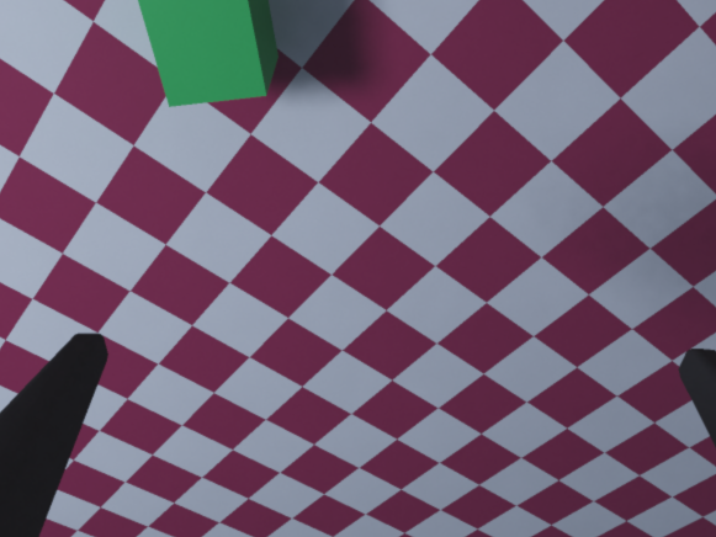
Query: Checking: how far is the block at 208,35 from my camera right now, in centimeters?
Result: 16.2 cm.
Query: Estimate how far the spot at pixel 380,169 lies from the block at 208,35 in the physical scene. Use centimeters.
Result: 8.4 cm.
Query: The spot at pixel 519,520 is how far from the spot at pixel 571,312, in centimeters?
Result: 15.6 cm.
